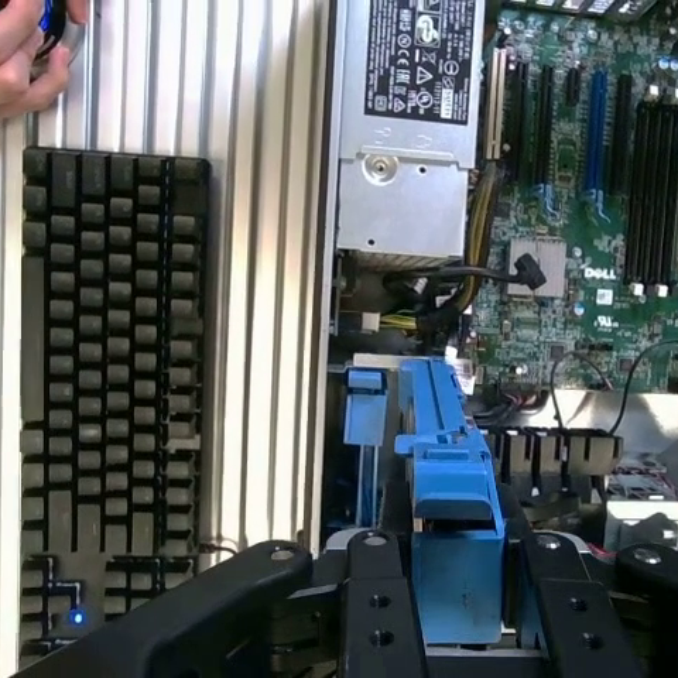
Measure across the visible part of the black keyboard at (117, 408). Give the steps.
Real span ≈ 12.2 cm
Opposite edges: (21, 405), (200, 411)
Apparent span = √((200 - 21)² + (411 - 405)²) = 179 px
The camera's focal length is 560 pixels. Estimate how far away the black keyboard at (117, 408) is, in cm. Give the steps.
Depth = focal length × real span / apparent span = 560 × 12.2 / 179 = 38.2 cm
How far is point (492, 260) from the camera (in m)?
0.427
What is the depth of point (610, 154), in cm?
43.1
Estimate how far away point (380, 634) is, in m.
0.081
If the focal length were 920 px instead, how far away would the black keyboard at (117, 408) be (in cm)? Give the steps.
Depth = focal length × real span / apparent span = 920 × 12.2 / 179 = 62.7 cm
